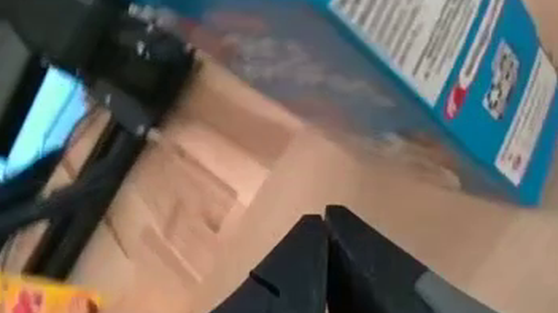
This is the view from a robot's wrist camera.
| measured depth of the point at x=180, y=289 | 47.9 cm. |
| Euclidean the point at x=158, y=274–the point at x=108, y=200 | 14.5 cm. |
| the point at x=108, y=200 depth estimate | 60.8 cm. |
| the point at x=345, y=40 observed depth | 9.8 cm. |
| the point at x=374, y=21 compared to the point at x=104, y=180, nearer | The point at x=374, y=21. |
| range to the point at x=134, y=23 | 57.5 cm. |
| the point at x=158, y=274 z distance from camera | 50.8 cm. |
